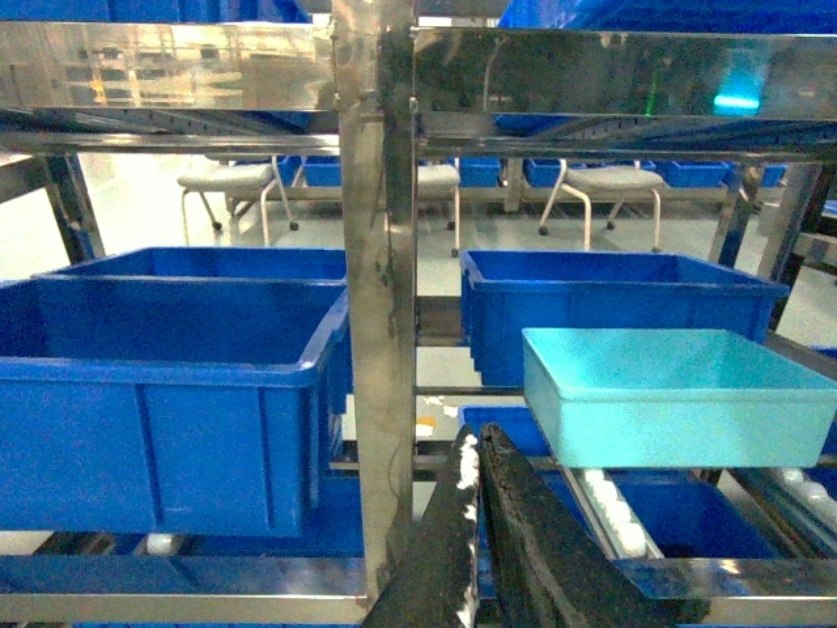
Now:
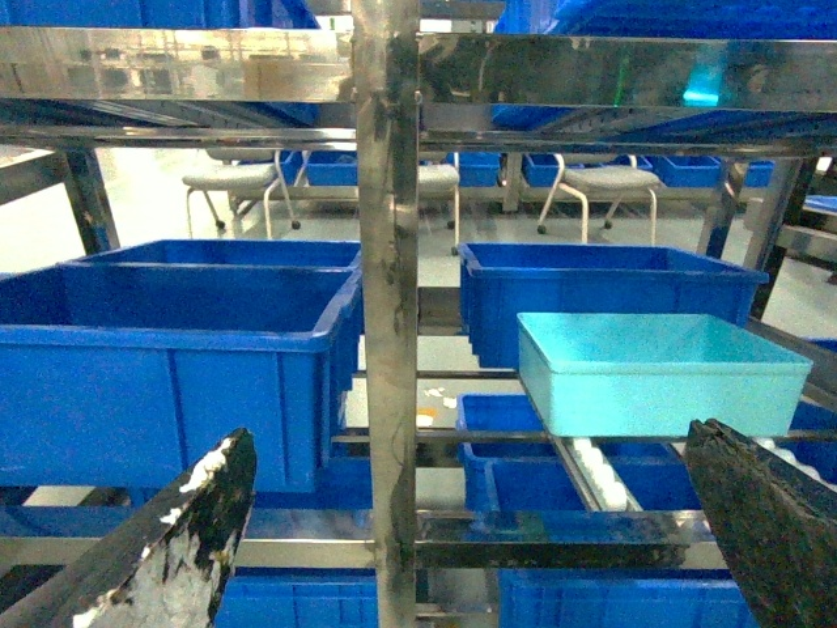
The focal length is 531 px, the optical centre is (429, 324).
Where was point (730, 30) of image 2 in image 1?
[785, 24]
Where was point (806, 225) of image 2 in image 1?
[824, 232]
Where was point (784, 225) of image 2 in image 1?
[801, 233]
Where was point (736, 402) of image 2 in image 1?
[762, 430]
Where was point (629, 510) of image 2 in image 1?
[649, 558]
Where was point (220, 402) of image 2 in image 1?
[196, 441]
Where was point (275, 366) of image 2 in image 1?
[256, 404]
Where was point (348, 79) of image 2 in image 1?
[329, 83]
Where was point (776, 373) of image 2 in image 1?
[804, 400]
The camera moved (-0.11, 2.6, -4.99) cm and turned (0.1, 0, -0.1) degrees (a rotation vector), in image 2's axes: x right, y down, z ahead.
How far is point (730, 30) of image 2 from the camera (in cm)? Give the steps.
Same point in image 1: (785, 24)
Lens distortion: small
With the camera's turn undone = (785, 24) rotated by (-0.1, 0, 0.1) degrees = (785, 26)
Parallax in x = 785 − 730 = 55 px
Pixels from centre = 785 − 429 = 356 px
Depth = (focal length × move right − pixels from centre × move ahead) ÷ parallax = (531 × (-0.11) − 356 × (-4.99)) ÷ 55 = (-58.41 − (-1776.44)) ÷ 55 = 1718.03 ÷ 55 = 31.2 cm
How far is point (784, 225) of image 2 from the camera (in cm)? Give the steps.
Same point in image 1: (801, 233)
Lens distortion: small
With the camera's turn undone = (801, 233) rotated by (-0.1, 0, 0.1) degrees = (801, 235)
Parallax in x = 801 − 784 = 17 px
Pixels from centre = 801 − 429 = 372 px
Depth = (focal length × move right − pixels from centre × move ahead) ÷ parallax = (531 × (-0.11) − 372 × (-4.99)) ÷ 17 = (-58.41 − (-1856.28)) ÷ 17 = 1797.87 ÷ 17 = 105.8 cm
